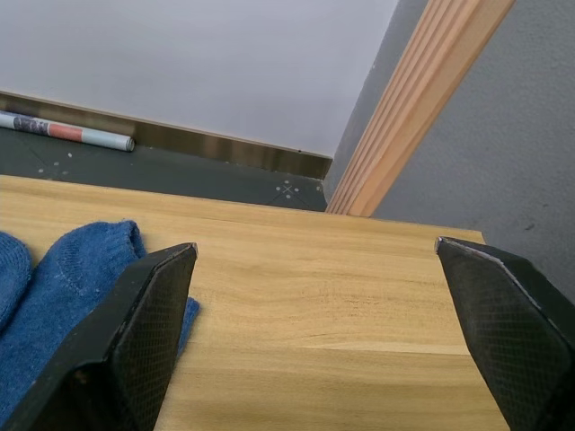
How far into the scene is the spot at x=500, y=310, counting from the camera (mm)? No need to be exact. Number only. 74
Quick one: the spot at x=312, y=246 nearer the lens than the spot at x=370, y=373? Return a boolean. False
Find the depth of the spot at x=341, y=307. I need it in mm. No need to be exact. Number only. 233
I'm trying to figure out how much farther back the spot at x=338, y=387 is than the spot at x=546, y=348. Any idea (mm)? No need to be exact. Number only. 139
